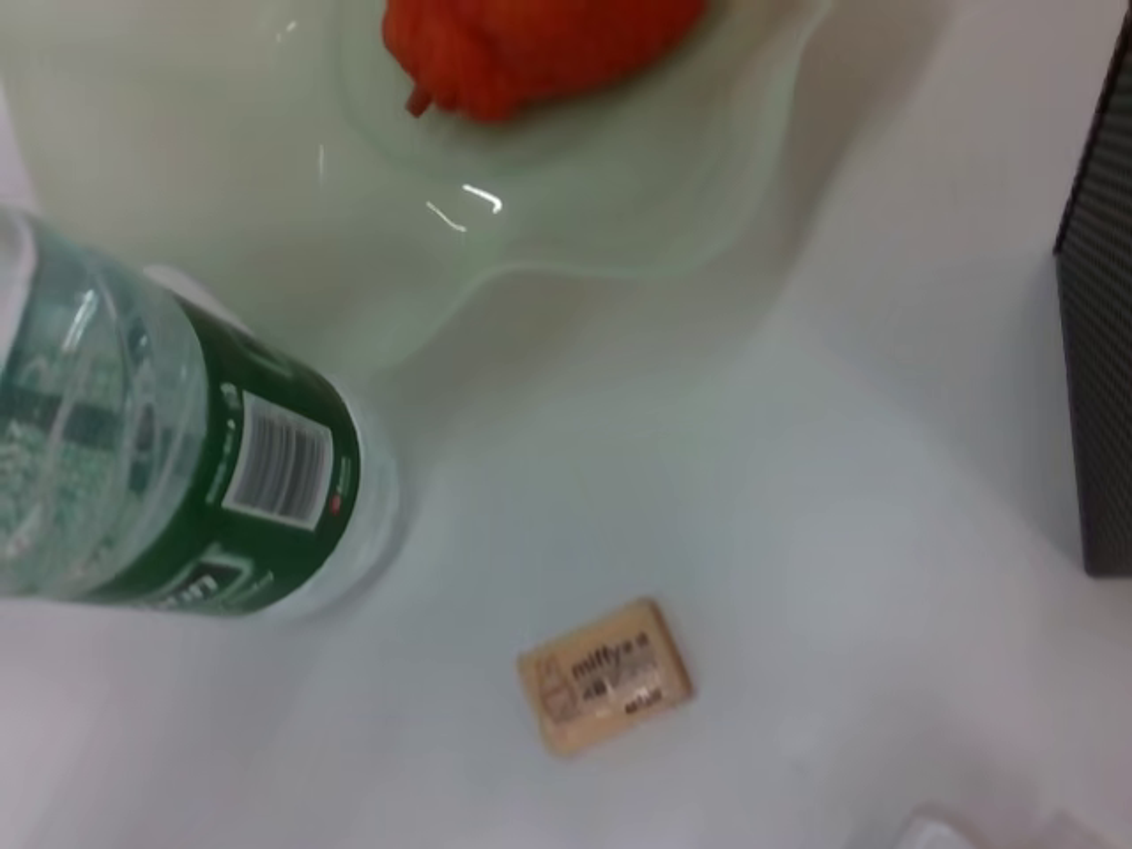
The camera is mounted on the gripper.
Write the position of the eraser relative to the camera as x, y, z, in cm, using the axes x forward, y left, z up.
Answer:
(22.1, -0.6, -5.1)
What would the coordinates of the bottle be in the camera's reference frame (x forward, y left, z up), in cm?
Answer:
(17.2, 6.5, -0.9)
